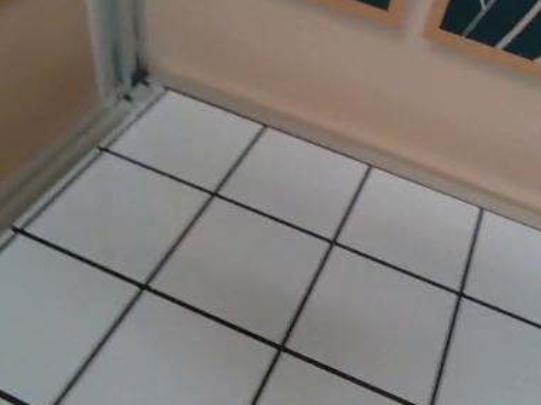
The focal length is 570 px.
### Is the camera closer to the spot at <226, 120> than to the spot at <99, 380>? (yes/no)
no

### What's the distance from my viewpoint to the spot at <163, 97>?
524 millimetres

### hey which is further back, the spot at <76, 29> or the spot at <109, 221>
the spot at <76, 29>

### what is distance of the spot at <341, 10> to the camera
464 millimetres

